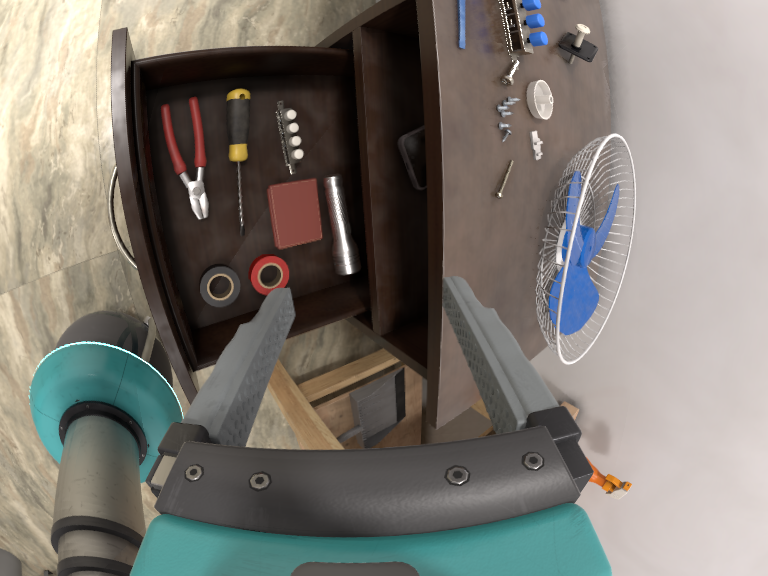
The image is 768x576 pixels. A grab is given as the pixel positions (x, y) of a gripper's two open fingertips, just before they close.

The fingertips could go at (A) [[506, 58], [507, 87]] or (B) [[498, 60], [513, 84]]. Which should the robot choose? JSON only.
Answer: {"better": "B", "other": "slips"}

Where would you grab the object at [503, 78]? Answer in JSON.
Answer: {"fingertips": [[502, 60], [516, 81]]}

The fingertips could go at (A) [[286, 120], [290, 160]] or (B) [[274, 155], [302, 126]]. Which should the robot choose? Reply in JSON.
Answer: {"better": "B", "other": "too_narrow"}

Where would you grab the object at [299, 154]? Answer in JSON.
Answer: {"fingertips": [[275, 139], [299, 134]]}

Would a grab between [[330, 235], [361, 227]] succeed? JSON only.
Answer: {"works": false, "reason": "blocked"}

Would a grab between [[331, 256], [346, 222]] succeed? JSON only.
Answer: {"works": false, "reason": "finger_hits_object"}

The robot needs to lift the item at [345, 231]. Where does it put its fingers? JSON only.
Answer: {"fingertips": [[322, 243], [355, 235]]}

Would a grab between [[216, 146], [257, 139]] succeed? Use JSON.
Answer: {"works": true}

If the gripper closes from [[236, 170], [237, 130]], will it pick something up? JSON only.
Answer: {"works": false, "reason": "too_narrow"}

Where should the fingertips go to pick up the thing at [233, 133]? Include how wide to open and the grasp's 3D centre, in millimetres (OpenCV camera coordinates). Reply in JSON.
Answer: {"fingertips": [[217, 144], [256, 139]], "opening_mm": 58, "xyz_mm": [-207, -206, 393]}

